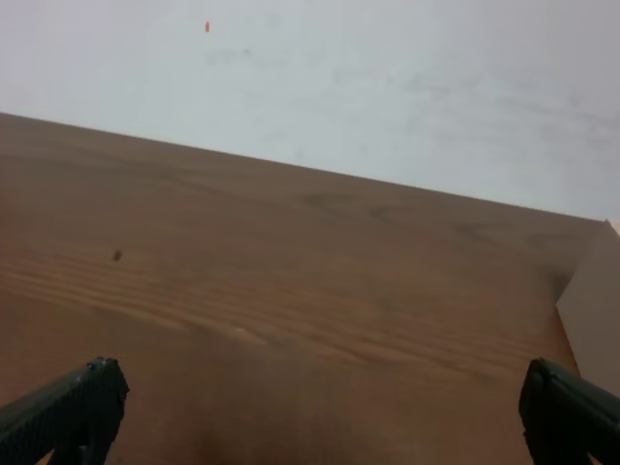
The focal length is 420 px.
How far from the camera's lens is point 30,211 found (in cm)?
42.7

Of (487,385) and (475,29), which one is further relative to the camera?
(475,29)

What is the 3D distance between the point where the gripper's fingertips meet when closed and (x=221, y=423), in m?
0.196

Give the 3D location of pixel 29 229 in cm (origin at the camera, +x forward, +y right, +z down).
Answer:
(40.0, -26.8, -0.3)

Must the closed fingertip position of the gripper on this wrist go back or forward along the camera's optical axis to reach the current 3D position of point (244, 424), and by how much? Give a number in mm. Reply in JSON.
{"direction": "forward", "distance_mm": 170}

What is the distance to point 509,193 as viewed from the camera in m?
0.620

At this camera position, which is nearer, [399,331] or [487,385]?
[487,385]

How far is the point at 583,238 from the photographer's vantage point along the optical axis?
22.35 inches

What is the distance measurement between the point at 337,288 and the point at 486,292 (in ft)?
0.517

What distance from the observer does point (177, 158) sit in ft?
1.931

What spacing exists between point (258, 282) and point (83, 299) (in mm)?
144

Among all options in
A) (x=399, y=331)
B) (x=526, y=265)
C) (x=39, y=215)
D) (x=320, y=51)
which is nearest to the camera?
(x=399, y=331)

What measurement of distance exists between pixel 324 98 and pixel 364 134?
76mm

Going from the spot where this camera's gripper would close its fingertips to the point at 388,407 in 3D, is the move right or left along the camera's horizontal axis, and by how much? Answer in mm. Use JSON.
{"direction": "right", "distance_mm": 54}

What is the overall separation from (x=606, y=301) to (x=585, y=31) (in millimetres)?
359

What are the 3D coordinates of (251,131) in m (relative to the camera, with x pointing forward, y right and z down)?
(0.612, -0.085, -0.147)

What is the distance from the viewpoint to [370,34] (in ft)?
1.737

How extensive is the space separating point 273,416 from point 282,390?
0.068 ft

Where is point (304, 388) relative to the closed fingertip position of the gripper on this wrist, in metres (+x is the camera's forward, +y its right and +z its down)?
(0.199, -0.004, 0.076)

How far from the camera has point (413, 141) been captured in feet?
1.952

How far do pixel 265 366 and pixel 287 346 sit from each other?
26 millimetres

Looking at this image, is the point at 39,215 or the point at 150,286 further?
the point at 39,215

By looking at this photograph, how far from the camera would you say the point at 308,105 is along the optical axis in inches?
23.00

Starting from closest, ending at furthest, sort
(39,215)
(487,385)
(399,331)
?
(487,385)
(399,331)
(39,215)

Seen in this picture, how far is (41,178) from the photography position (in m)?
0.483

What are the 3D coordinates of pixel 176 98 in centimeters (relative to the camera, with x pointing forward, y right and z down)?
(59.8, -19.0, -19.0)

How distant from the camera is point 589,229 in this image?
59.5 cm
